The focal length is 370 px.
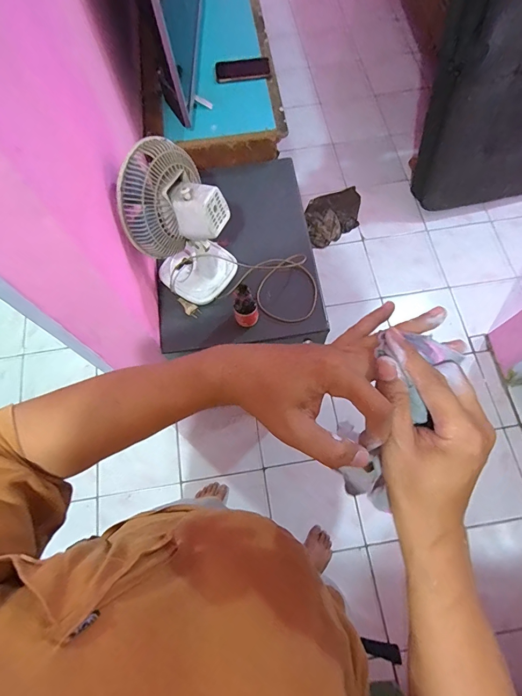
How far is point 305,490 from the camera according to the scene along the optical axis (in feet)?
4.381

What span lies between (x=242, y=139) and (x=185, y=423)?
0.970 m

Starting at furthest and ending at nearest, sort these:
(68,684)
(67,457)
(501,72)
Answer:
1. (501,72)
2. (67,457)
3. (68,684)

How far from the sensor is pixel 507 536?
4.297ft

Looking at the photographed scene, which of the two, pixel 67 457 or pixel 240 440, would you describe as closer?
pixel 67 457

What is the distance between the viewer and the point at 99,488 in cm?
135.6

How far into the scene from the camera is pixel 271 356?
28.7 centimetres

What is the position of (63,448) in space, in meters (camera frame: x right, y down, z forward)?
(-0.165, 0.084, 0.313)

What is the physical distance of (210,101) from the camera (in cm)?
103.8

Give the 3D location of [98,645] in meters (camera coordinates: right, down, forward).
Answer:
(-0.090, 0.165, 0.207)

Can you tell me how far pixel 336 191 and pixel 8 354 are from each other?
165.1 cm

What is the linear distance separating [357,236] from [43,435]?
1.633 meters

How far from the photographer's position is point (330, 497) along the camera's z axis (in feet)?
4.319

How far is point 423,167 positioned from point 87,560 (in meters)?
1.795

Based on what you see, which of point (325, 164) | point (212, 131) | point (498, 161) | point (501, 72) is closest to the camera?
point (212, 131)

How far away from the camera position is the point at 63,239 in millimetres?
538

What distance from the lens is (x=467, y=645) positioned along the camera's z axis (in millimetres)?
260

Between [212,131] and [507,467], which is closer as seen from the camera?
[212,131]

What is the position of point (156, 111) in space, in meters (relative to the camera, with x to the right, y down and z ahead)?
(-0.298, -0.674, 1.067)

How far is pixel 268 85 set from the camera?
1.045 meters

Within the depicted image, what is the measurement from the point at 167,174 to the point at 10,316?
1.332 m

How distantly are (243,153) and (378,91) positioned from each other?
1542 millimetres

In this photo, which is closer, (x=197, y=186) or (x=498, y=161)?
(x=197, y=186)
